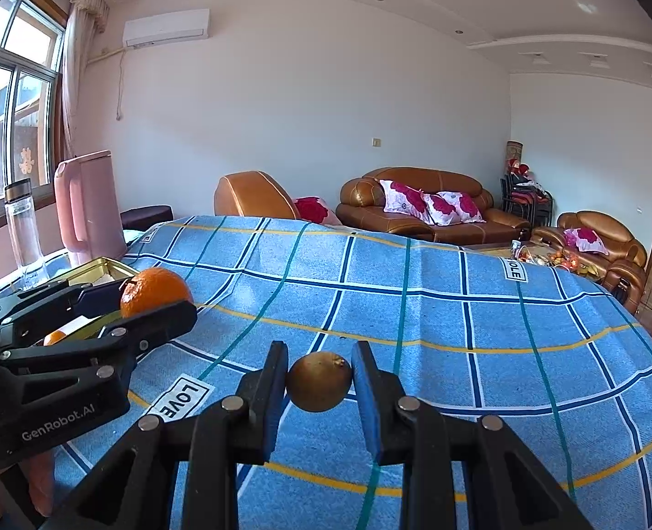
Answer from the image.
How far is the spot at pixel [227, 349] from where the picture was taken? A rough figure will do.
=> The camera is 25 cm from the spot at pixel [227, 349].
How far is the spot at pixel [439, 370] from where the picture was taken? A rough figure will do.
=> The camera is 23 cm from the spot at pixel [439, 370].
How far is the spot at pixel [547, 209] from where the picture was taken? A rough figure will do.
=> The camera is 291 cm from the spot at pixel [547, 209].
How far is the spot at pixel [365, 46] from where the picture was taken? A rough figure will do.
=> The camera is 227 cm from the spot at pixel [365, 46].
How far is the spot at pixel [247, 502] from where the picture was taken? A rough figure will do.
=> The camera is 12 cm from the spot at pixel [247, 502].
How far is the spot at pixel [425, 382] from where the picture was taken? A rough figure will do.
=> The camera is 21 cm from the spot at pixel [425, 382].
